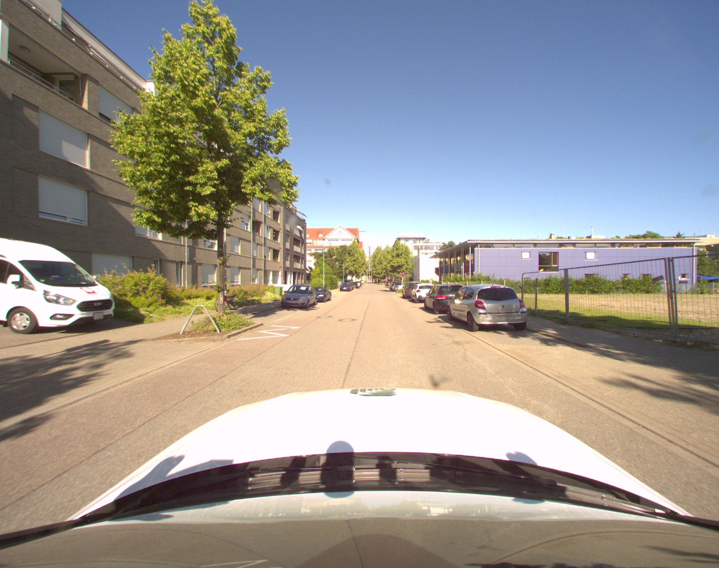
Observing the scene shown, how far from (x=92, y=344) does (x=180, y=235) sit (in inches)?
143

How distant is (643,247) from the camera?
38868mm

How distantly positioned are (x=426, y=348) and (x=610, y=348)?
12.9ft

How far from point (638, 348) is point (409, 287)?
66.4 ft

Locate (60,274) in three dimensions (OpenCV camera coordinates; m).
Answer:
(-9.73, -0.29, 9.42)

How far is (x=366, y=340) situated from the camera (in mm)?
7622

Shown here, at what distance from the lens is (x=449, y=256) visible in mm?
49714

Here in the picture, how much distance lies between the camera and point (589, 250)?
121 ft

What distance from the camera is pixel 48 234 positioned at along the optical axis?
12713 mm

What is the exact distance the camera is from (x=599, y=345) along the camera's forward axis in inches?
242

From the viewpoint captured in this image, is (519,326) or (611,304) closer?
(519,326)

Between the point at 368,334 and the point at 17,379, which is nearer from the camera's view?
the point at 17,379

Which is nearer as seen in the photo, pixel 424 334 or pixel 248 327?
pixel 424 334

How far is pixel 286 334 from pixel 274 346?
182 cm

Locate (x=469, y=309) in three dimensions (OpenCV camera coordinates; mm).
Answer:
(3574, 824, 8880)

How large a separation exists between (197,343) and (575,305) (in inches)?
677

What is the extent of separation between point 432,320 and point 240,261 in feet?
80.6

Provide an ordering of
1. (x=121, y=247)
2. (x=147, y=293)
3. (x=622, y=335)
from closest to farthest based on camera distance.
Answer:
1. (x=622, y=335)
2. (x=147, y=293)
3. (x=121, y=247)

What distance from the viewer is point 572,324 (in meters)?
9.39

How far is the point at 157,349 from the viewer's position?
687 cm

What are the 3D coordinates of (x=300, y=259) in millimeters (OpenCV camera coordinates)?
(-10983, -4578, 52666)

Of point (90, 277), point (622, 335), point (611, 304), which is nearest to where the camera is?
point (622, 335)

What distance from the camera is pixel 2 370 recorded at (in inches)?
198
